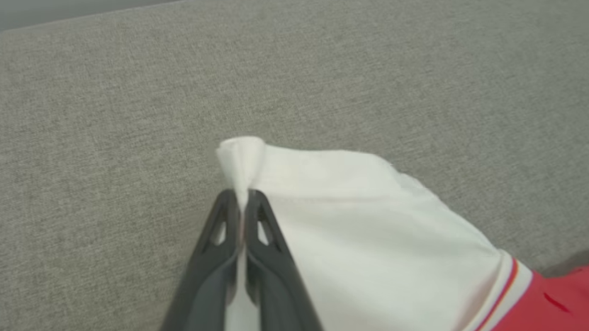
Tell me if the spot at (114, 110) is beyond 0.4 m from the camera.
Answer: nope
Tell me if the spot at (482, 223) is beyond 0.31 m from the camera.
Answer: nope
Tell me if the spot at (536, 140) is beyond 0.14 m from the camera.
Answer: yep
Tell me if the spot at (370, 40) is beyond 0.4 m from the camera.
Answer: nope
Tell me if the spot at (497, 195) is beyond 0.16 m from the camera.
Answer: yep
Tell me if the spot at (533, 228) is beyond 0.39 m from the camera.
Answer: nope
